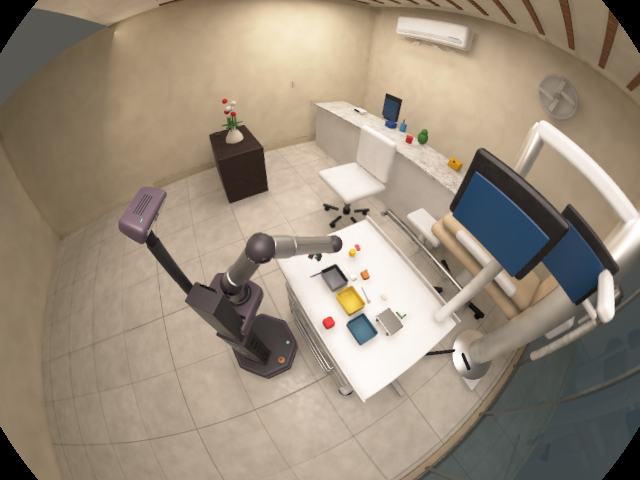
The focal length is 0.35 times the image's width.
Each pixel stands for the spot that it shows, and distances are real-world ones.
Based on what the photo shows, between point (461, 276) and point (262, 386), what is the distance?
2.142 meters

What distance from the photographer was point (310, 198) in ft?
10.295

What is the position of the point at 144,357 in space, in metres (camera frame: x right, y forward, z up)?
(-1.784, 1.546, -1.194)

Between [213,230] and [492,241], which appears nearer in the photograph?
[492,241]

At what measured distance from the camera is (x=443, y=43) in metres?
1.960

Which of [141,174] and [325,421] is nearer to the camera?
[325,421]

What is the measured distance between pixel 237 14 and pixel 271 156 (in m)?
2.681

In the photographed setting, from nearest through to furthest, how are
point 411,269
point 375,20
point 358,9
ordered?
point 411,269 → point 358,9 → point 375,20

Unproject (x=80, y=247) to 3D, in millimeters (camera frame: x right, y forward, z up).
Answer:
(-4217, 2288, -132)

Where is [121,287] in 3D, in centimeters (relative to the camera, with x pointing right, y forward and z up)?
(-252.1, 199.6, -60.3)

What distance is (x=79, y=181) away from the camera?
2.123 meters

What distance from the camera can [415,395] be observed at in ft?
5.040

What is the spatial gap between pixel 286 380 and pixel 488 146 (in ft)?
12.534

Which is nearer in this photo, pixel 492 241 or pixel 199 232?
pixel 492 241

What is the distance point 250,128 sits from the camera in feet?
11.640

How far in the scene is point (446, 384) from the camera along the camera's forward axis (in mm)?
1573

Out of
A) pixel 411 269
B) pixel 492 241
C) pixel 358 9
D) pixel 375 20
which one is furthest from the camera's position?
pixel 375 20

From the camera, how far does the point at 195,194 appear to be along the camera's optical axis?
314.1 centimetres

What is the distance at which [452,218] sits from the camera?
1.723m

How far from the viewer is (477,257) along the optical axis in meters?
1.447

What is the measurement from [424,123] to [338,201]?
216.1 centimetres

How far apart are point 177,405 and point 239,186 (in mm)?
2726

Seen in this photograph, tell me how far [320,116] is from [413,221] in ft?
8.825
